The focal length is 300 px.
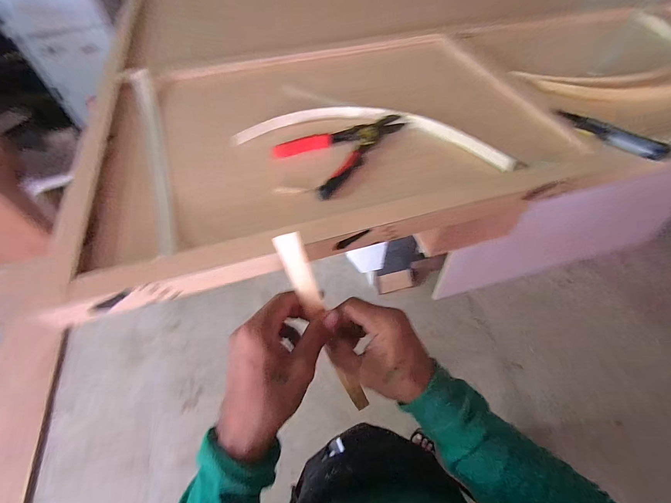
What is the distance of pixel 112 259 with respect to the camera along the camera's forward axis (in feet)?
1.352

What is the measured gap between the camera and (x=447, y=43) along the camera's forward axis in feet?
2.231

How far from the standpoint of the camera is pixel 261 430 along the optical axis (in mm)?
257

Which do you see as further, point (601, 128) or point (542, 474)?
point (601, 128)

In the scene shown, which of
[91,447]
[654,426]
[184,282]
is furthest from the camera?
[91,447]

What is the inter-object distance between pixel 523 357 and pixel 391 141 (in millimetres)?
1509

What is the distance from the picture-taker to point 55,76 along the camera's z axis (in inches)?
77.99

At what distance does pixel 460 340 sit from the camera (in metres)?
1.717

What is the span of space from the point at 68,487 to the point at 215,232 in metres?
1.470

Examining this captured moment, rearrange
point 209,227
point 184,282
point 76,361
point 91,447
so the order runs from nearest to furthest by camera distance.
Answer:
point 184,282, point 209,227, point 91,447, point 76,361

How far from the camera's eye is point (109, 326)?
4.963 feet

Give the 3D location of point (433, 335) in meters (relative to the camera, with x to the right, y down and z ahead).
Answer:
(0.585, 0.502, 1.794)

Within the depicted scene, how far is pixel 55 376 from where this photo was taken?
4.620ft

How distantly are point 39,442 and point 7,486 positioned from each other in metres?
0.152

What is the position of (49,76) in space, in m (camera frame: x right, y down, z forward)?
(-1.873, -1.149, 1.977)

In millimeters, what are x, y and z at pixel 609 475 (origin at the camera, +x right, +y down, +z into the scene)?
(1190, 977, 1311)

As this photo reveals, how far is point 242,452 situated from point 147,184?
1.458ft

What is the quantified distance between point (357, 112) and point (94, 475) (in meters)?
1.657

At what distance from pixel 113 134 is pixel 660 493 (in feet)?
6.896

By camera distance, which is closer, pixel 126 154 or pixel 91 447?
pixel 126 154

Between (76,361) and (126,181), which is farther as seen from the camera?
(76,361)

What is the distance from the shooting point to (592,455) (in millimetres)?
1328

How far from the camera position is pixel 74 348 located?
1460mm
